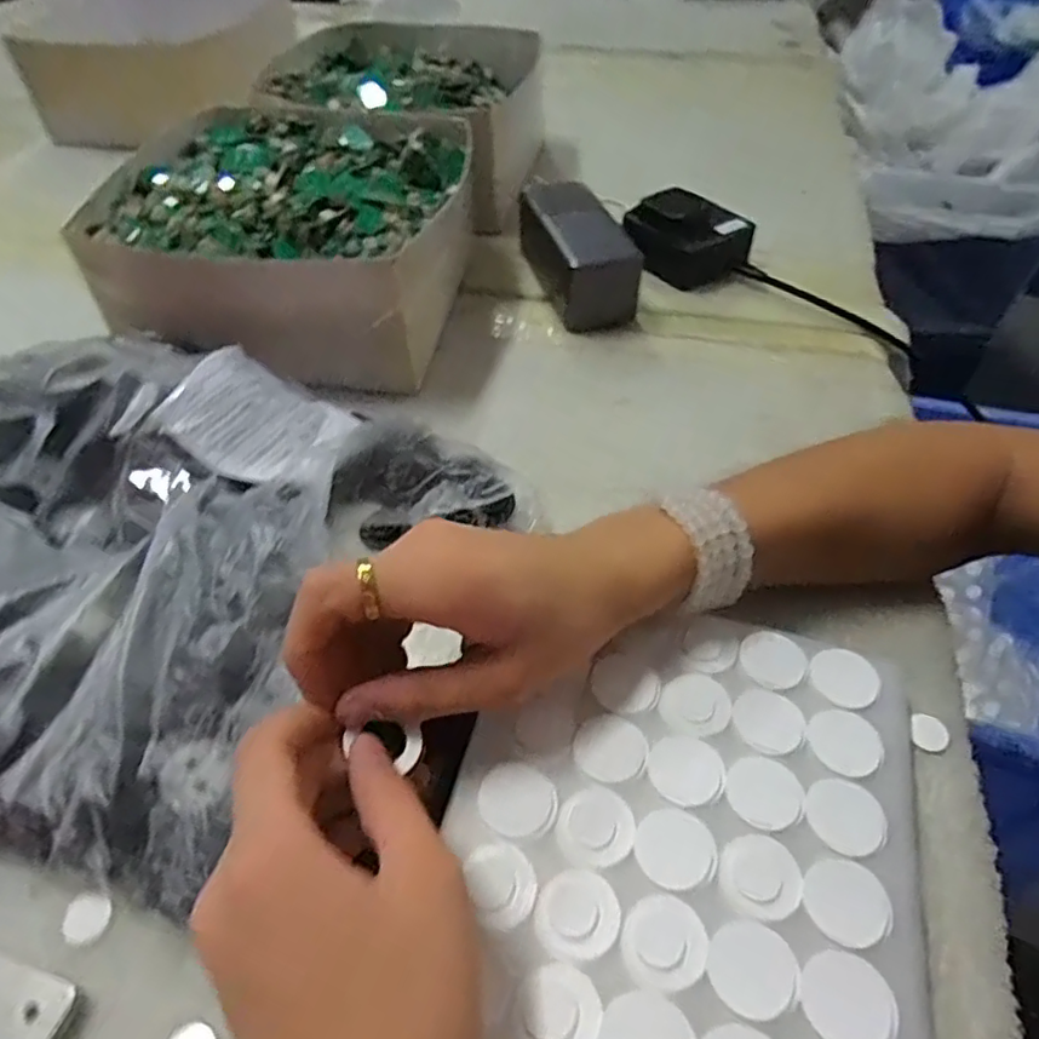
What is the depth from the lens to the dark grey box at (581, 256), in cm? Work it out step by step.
Opposite edges: (541, 182), (623, 326)
Physical span across the view ≈ 12.1 cm
Apparent span = √((623 - 541)² + (326 - 182)²) = 166 px
Focal length ≈ 700 px
Depth = focal length × physical span / apparent span = 700 × 12.1 / 166 = 51.0 cm
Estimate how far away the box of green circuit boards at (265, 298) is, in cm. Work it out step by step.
Opposite edges: (61, 234), (472, 234)
Physical span across the view ≈ 28.3 cm
Apparent span = 472 - 61 = 411 px
Depth = focal length × physical span / apparent span = 700 × 28.3 / 411 = 48.2 cm
